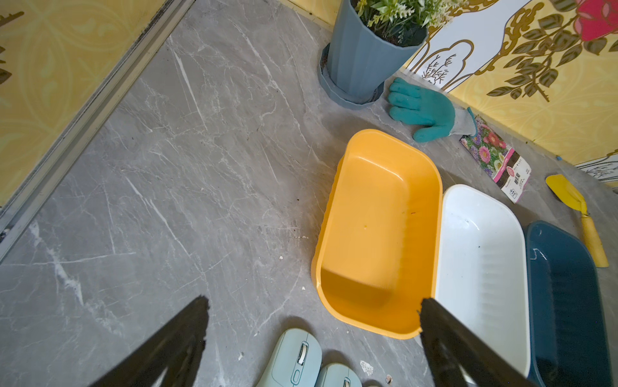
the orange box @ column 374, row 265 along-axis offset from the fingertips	0.184 metres
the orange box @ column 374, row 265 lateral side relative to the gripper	right
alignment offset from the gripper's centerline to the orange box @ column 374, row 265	right: 0.098 metres and down: 0.161 metres
